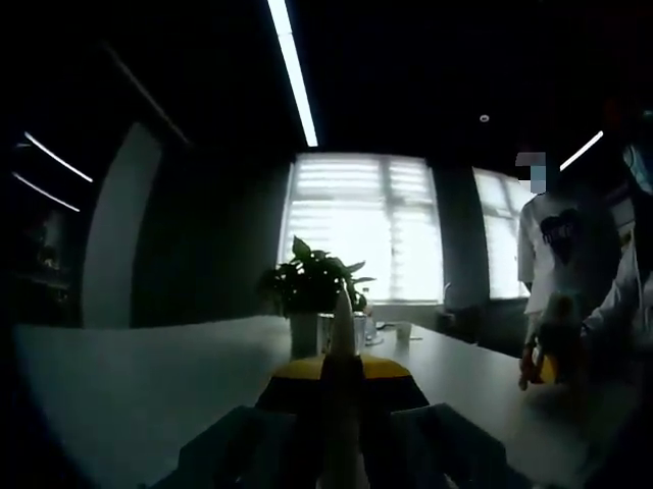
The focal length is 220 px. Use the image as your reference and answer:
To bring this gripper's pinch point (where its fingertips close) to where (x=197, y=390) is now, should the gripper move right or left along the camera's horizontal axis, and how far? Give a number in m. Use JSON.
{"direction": "left", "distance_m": 0.229}

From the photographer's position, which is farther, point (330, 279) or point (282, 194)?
point (282, 194)

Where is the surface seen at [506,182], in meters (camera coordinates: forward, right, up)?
(2.441, 2.649, 1.151)

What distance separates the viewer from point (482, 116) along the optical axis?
1500 millimetres

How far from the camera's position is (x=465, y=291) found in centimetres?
209.3

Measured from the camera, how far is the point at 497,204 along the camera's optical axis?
2.37m

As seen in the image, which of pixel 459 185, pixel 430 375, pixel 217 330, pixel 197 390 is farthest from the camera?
pixel 459 185

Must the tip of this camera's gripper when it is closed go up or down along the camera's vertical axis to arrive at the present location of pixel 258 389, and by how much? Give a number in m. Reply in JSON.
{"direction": "down", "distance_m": 0.192}

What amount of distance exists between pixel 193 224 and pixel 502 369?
3.02 m

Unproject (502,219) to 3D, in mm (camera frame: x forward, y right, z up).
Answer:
(2316, 2304, 517)

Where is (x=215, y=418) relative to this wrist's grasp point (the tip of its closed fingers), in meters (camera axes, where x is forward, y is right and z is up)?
(0.071, -0.157, -0.165)

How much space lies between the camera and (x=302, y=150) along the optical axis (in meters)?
2.63

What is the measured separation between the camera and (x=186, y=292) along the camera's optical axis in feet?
6.88

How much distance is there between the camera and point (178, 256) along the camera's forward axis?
7.083 ft

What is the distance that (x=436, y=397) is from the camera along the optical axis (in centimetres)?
29.5

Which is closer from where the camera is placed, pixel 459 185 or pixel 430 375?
pixel 430 375

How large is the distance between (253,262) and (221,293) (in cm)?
51.0

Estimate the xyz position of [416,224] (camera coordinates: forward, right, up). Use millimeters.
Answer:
(2355, 931, 371)

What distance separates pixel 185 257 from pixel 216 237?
508mm

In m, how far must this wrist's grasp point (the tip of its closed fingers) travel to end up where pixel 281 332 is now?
0.93

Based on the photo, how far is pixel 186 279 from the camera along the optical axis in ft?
6.97

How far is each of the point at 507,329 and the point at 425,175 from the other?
2.25 metres

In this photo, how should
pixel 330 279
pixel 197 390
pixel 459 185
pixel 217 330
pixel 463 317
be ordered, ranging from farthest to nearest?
pixel 459 185, pixel 463 317, pixel 217 330, pixel 330 279, pixel 197 390

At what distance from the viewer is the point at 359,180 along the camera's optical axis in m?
2.52

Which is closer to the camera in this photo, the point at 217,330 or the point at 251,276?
the point at 217,330

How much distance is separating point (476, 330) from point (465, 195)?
171.6cm

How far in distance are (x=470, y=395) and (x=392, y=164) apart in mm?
2737
